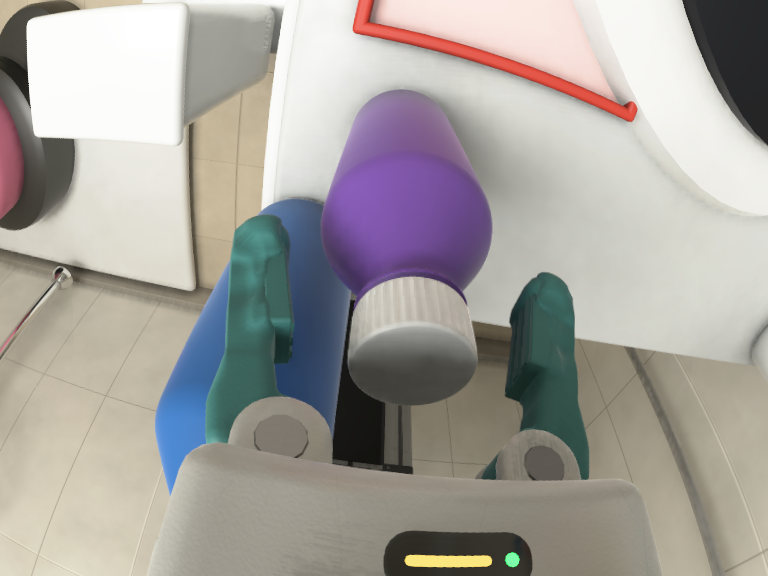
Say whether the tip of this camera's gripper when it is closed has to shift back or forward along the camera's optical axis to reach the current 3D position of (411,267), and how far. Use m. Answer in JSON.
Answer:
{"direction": "back", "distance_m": 0.028}

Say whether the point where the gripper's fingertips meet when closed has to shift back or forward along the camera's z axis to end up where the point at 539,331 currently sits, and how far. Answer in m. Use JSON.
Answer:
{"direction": "back", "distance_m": 0.022}

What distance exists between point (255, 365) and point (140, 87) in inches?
16.07

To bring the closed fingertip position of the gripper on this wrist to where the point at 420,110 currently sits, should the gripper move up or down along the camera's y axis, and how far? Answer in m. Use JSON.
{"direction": "up", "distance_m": 0.075}

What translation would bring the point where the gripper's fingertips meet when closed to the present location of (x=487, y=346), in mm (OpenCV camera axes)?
(437, 257, 1530)

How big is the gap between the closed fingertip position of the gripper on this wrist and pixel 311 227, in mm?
121

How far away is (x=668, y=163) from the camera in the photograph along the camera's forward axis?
21.9cm

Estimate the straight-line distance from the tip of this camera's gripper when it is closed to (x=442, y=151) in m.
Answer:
0.04

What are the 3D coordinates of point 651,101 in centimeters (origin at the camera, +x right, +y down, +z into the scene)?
(16.6, -11.6, 18.8)

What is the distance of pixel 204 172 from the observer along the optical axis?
123.3cm

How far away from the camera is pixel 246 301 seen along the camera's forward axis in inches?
3.46

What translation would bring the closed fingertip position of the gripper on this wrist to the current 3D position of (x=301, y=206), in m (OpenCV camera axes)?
(-0.060, -0.046, 0.121)

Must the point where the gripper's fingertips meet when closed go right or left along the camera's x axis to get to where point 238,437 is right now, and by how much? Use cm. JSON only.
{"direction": "left", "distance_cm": 3.2}

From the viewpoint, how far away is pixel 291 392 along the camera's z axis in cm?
14.5

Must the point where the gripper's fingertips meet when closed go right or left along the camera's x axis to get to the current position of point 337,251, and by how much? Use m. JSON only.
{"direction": "left", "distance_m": 0.022}

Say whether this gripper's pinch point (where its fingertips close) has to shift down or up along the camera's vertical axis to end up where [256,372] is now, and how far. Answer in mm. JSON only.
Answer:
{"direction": "down", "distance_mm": 22}

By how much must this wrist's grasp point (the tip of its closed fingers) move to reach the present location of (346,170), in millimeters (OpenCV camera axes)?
(-20, -33, 2)

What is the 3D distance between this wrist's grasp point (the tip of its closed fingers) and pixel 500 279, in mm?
192

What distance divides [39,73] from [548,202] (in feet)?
1.84

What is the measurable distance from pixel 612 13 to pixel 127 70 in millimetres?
432
